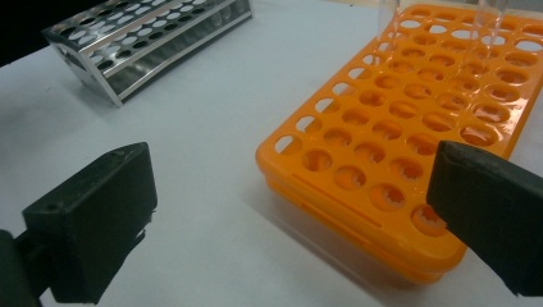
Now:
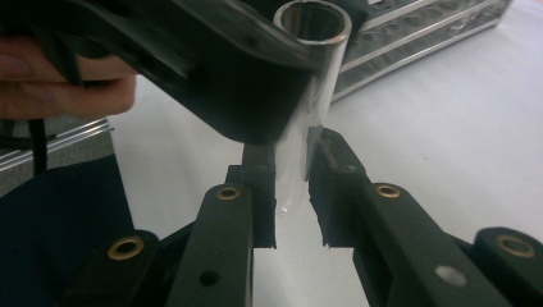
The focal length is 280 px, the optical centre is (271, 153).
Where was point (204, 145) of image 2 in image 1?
[32, 153]
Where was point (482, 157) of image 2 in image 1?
[228, 97]
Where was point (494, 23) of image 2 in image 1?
[250, 14]
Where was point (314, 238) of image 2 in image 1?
hidden
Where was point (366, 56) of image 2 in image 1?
[137, 56]
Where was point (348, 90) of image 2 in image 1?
[139, 83]
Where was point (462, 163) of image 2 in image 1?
[215, 104]
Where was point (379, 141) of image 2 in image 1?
[163, 109]
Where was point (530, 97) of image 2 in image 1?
[266, 53]
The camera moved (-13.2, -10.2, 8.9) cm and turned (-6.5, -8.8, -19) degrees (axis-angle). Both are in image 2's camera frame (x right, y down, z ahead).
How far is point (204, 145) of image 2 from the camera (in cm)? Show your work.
Same point in image 1: (32, 153)
Lens distortion: small
Corrected for the turn = (32, 153) rotated by (6.5, 8.8, 19) degrees = (110, 59)
Shift in x = 110 - 204 = -94 px
Pixels from centre = 110 - 271 = -161 px
Depth = (focal length * move right - pixels from centre * move ahead) / shift = (280 * (-13.2) - (-161) * 8.9) / (-94) = (-3696 - (-1432.9)) / (-94) = -2263.1 / (-94) = 24.1 cm
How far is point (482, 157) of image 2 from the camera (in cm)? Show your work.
Same point in image 1: (228, 97)
Lens distortion: small
Corrected for the turn = (228, 97) rotated by (6.5, 8.8, 19) degrees = (296, 60)
Shift in x = 296 - 482 = -186 px
Pixels from centre = 296 - 271 = 25 px
Depth = (focal length * move right - pixels from centre * move ahead) / shift = (280 * (-13.2) - 25 * 8.9) / (-186) = (-3696 - 222.5) / (-186) = -3918.5 / (-186) = 21.1 cm
